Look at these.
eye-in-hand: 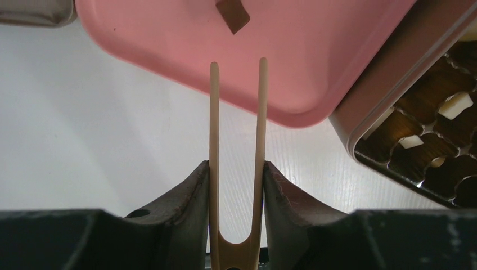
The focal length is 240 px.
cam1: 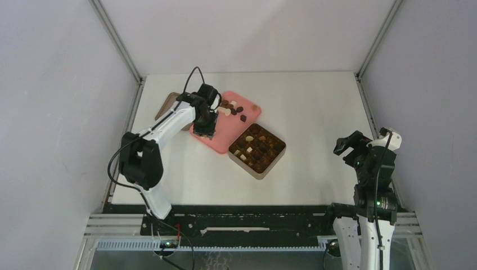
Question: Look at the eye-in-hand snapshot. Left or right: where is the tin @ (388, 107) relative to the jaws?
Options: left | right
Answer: right

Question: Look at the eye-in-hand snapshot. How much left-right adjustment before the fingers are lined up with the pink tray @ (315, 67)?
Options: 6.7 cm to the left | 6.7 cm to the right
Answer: 6.7 cm to the right

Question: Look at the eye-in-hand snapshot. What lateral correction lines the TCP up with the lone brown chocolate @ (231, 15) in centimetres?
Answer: 0.4 cm to the left

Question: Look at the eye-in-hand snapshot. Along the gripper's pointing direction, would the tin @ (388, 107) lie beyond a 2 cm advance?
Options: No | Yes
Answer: Yes

